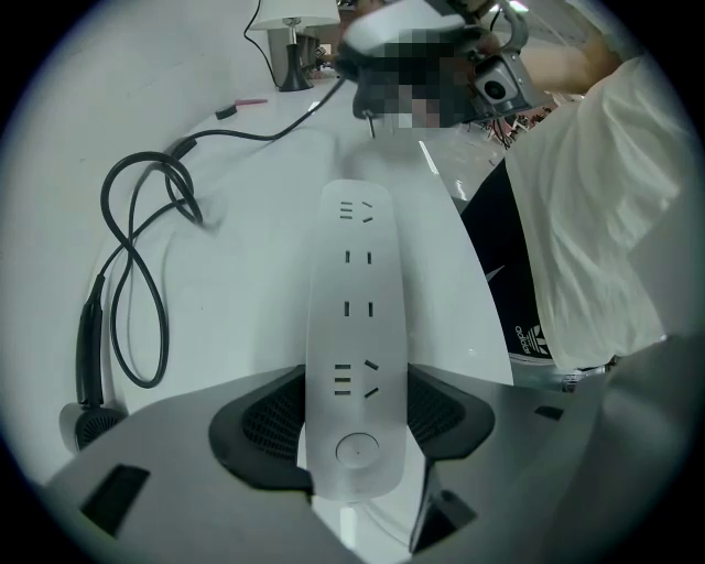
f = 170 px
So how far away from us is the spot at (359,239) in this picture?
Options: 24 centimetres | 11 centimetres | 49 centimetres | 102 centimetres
11 centimetres
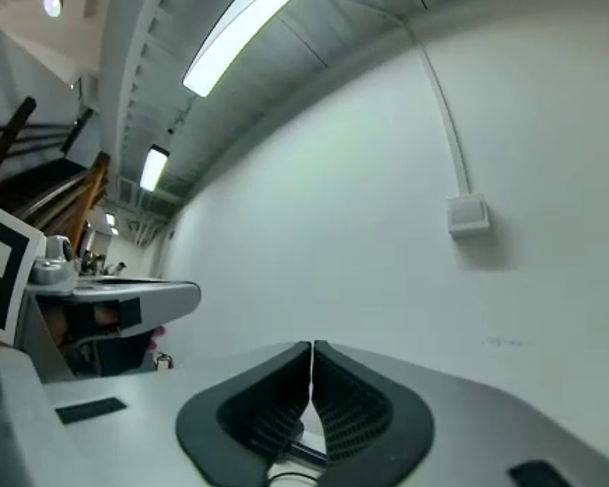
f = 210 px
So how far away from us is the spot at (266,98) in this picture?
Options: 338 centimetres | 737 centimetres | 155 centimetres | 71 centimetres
155 centimetres
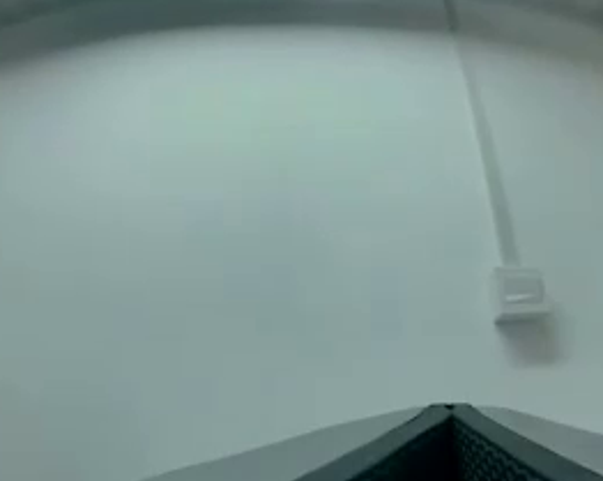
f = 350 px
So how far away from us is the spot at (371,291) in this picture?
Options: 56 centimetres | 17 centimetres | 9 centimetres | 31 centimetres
56 centimetres
